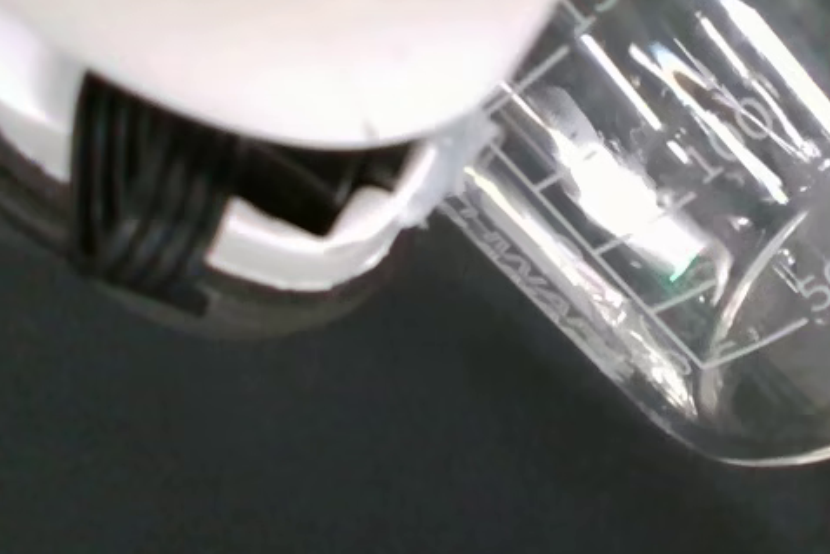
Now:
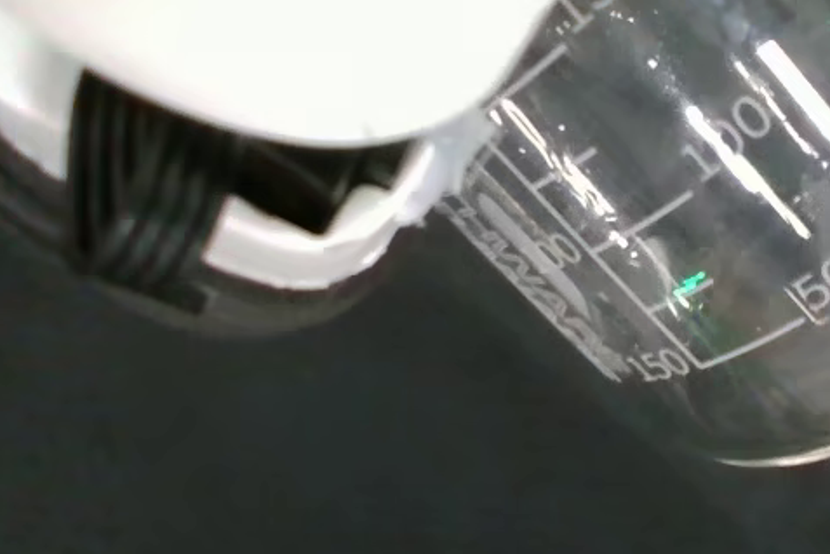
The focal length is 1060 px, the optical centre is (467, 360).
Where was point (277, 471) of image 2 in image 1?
[278, 473]
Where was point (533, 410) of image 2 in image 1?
[548, 410]
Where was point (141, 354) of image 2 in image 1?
[134, 352]
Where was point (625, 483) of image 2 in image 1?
[648, 486]
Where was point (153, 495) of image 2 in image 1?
[148, 499]
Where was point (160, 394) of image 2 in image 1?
[155, 394]
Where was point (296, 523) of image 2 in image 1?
[298, 528]
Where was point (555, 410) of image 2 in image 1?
[572, 410]
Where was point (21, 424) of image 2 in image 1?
[9, 425]
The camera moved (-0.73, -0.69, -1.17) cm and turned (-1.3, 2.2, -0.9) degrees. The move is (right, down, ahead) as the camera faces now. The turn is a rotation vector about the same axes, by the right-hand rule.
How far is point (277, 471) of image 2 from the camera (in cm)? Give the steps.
In image 1: (278, 473)
Lens distortion: small
Without the rotation = (278, 473) rotated by (1.3, -2.2, 0.9) degrees = (235, 446)
Disparity in x = 235 − 277 = -42 px
Pixels from centre = 235 − 467 = -232 px
Depth = (focal length × move right − pixels from centre × move ahead) / disparity = (1060 × (-0.73) − (-232) × (-1.17)) / (-42) = (-773.8 − 271.44) / (-42) = -1045.24 / (-42) = 24.9 cm
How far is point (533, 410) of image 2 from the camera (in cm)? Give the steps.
In image 1: (548, 410)
Lens distortion: small
Without the rotation = (548, 410) rotated by (1.3, -2.2, 0.9) degrees = (507, 387)
Disparity in x = 507 − 533 = -26 px
Pixels from centre = 507 − 467 = 40 px
Depth = (focal length × move right − pixels from centre × move ahead) / disparity = (1060 × (-0.73) − 40 × (-1.17)) / (-26) = (-773.8 − (-46.8)) / (-26) = -727 / (-26) = 28.0 cm
